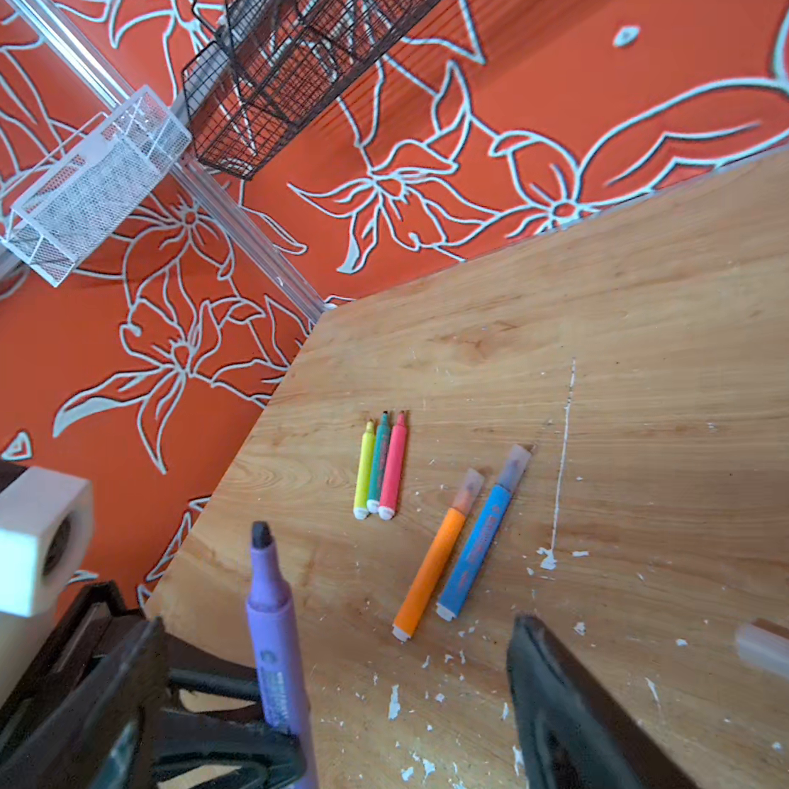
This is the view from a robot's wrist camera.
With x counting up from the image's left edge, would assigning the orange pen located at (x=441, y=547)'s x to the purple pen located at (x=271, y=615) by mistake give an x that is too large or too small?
Too large

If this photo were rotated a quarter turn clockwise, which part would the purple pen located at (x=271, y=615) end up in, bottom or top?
Top

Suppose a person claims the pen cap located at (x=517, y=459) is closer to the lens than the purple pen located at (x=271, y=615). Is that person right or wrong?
Wrong

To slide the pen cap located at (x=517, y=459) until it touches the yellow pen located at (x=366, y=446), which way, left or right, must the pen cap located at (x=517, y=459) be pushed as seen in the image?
Left

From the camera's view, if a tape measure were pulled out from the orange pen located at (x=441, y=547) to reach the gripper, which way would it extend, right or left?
Left

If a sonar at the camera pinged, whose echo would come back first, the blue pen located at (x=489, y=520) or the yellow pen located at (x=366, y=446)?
The blue pen

